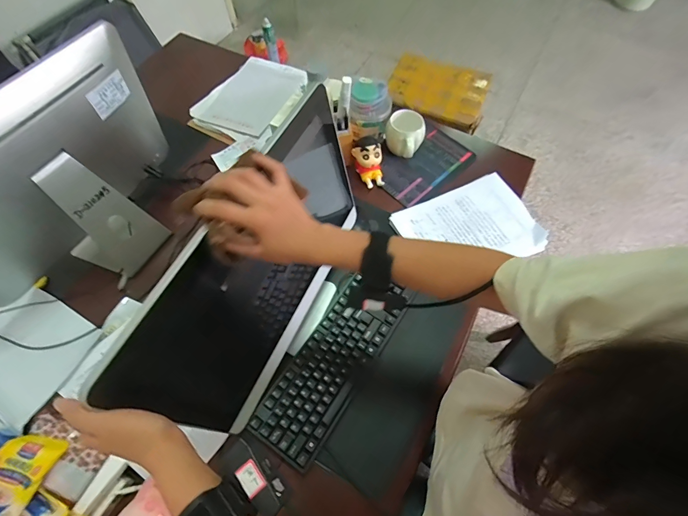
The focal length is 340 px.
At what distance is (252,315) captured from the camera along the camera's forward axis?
28.46 inches

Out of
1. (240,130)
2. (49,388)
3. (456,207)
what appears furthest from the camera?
(240,130)

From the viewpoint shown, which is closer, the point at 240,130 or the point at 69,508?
the point at 69,508

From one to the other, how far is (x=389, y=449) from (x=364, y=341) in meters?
0.185

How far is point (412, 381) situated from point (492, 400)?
0.184 metres

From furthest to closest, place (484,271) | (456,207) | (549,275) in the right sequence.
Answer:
(456,207), (484,271), (549,275)

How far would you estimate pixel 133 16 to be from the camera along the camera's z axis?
1.563 meters

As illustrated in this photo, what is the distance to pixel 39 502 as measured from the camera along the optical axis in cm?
49.1

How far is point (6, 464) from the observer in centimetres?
49.9

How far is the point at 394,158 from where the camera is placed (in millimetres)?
857

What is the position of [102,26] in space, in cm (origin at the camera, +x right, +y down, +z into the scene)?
(-39.1, -37.5, 55.4)

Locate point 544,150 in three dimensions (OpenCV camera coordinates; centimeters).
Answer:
(114.1, -60.8, 194.2)

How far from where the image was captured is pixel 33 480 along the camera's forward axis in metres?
0.498

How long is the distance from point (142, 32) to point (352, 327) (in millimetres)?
1817

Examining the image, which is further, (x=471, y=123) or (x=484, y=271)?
(x=471, y=123)

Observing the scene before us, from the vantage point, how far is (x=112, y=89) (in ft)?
1.978

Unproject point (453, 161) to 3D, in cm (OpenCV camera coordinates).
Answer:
(28.2, -24.8, 88.0)

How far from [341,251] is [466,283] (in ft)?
0.461

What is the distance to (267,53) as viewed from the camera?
6.583 ft

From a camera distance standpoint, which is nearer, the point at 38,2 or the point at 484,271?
the point at 484,271

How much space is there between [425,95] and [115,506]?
137.0 cm

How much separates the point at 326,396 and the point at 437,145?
672mm

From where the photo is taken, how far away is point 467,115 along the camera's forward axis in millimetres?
1241
